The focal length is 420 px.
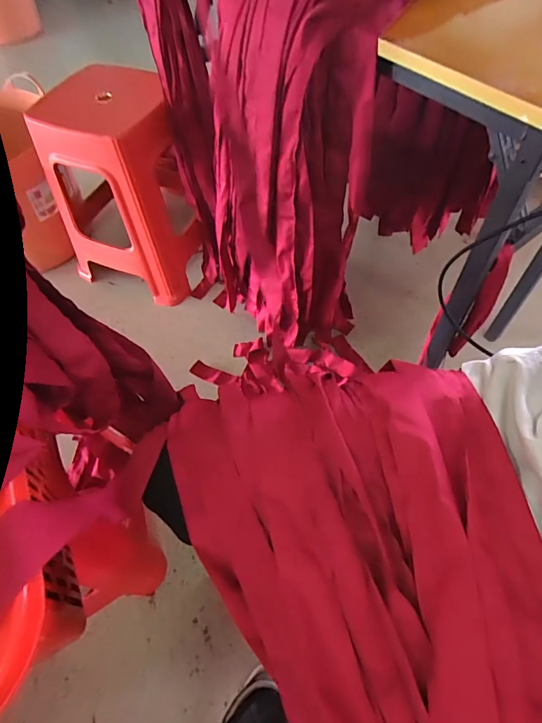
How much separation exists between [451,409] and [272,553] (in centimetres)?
20.9

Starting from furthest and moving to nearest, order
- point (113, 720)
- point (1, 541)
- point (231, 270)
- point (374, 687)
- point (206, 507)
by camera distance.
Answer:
point (231, 270) > point (113, 720) > point (206, 507) > point (374, 687) > point (1, 541)

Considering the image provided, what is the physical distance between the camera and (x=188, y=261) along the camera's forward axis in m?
1.244

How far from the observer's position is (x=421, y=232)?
45.01 inches

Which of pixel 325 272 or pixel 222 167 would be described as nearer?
pixel 222 167

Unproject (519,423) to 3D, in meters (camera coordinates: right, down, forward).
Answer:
(0.217, 0.054, 0.370)

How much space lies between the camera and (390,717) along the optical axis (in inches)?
11.45

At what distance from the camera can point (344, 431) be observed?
38.9 centimetres

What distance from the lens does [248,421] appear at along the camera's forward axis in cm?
42.3

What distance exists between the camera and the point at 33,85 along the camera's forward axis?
113.0cm

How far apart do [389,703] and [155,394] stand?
463 millimetres

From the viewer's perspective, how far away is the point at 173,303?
4.049 ft

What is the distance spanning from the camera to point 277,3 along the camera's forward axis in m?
0.554

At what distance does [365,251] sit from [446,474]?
1016mm

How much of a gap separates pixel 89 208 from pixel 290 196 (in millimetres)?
772

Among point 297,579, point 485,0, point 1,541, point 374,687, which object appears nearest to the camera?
point 1,541

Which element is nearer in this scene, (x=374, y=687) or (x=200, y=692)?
(x=374, y=687)

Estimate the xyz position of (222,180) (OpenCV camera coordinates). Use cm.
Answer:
(-9.6, -35.8, 83.6)

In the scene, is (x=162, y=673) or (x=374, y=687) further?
(x=162, y=673)

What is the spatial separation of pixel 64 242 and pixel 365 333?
0.904 meters

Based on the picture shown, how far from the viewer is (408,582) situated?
32.0cm

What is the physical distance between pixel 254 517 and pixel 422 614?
153 mm

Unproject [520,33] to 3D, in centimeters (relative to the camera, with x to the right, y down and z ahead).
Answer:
(41.5, -54.5, 70.2)
